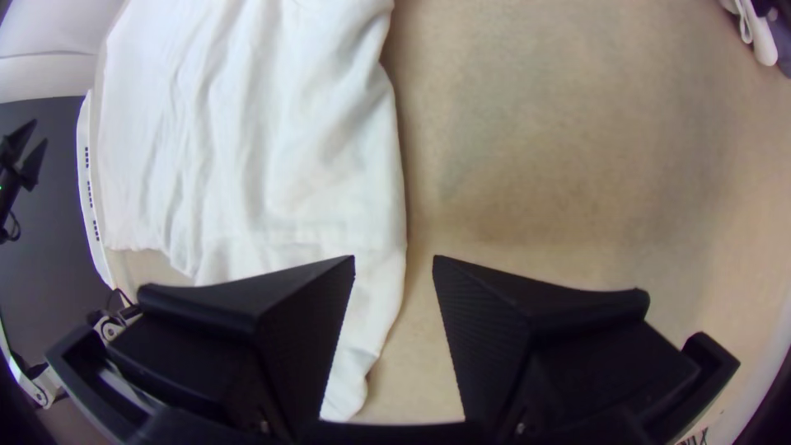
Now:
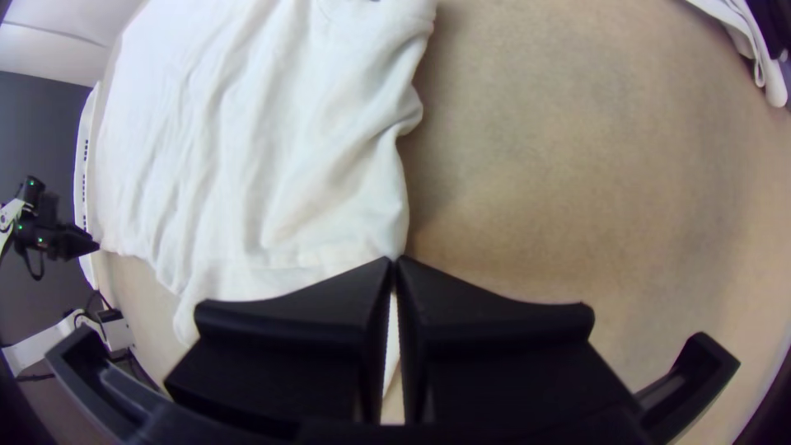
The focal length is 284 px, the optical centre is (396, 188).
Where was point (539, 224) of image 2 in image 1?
[508, 178]
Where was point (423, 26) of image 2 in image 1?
[383, 4]
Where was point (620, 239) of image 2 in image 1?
[591, 191]
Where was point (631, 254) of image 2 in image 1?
[605, 206]
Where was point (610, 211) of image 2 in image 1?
[579, 164]
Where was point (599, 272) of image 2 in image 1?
[572, 224]
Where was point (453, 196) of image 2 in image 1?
[425, 157]
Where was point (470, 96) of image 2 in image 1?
[433, 62]
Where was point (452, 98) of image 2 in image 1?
[417, 66]
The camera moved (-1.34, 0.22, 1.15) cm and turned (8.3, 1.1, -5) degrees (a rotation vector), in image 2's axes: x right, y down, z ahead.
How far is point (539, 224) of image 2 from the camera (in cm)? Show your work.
Match in image 1: (508, 178)
Lens distortion: too large to triangulate
Estimated depth: about 10.8 cm
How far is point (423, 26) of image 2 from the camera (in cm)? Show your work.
Match in image 1: (383, 4)
Lens distortion: too large to triangulate
Estimated depth: about 11.1 cm
